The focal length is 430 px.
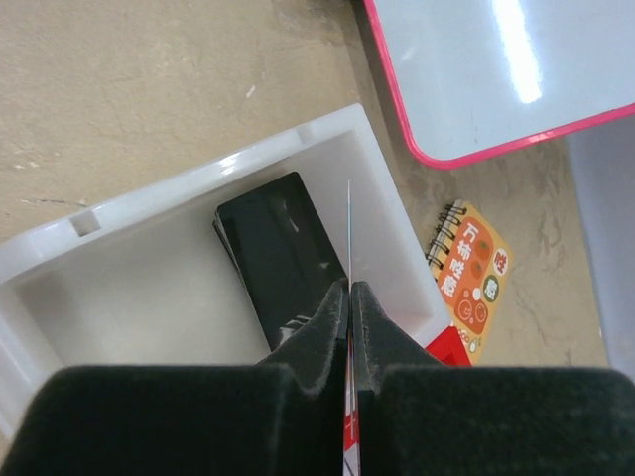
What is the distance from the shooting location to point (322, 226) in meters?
0.253

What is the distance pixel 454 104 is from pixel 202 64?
0.148 metres

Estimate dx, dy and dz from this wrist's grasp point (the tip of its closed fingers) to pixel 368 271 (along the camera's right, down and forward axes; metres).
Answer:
(0.017, 0.001, 0.089)

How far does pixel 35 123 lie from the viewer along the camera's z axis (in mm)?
207

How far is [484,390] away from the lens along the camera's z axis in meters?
0.032

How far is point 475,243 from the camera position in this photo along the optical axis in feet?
1.062

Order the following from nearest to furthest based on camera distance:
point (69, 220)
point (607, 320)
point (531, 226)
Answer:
point (69, 220), point (531, 226), point (607, 320)

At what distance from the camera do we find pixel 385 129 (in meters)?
0.304

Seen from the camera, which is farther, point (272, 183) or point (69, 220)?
point (272, 183)

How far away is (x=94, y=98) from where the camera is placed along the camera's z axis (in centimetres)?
21.9

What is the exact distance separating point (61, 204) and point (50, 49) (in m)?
0.073

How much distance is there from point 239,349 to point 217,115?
131 mm

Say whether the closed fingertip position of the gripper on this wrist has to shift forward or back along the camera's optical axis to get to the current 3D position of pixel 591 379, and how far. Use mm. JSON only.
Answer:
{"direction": "back", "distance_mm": 118}

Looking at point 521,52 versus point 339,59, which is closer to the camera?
point 521,52

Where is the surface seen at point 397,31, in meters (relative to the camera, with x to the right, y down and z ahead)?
(0.049, -0.126, 0.260)

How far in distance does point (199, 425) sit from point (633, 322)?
0.532 meters

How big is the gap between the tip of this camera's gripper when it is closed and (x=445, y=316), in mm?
87

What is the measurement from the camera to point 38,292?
7.97 inches

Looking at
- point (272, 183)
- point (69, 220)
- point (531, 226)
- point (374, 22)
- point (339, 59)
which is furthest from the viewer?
point (531, 226)

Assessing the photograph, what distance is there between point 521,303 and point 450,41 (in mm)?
232

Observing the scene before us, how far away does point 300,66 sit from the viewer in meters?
0.275

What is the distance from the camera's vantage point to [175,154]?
0.235 m

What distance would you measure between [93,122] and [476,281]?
0.267 metres

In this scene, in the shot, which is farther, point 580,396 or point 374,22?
point 374,22

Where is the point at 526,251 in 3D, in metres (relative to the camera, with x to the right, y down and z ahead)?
(0.189, 0.012, 0.374)

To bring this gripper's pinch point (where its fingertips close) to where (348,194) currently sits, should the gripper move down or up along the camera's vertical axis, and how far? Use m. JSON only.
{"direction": "up", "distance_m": 0.040}

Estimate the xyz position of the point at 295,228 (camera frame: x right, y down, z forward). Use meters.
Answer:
(-0.012, -0.005, 0.245)
